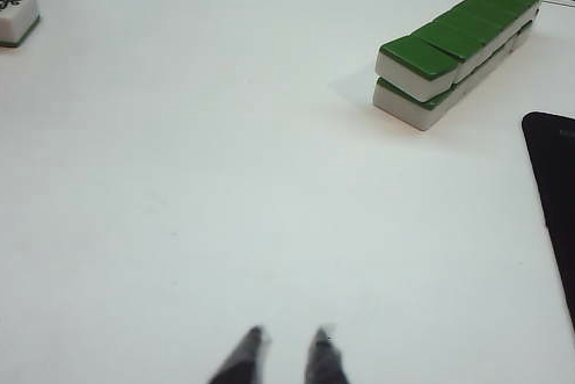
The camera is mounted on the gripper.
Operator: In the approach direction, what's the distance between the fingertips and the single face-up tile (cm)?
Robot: Still 27.3 centimeters.
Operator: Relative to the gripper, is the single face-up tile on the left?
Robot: Yes
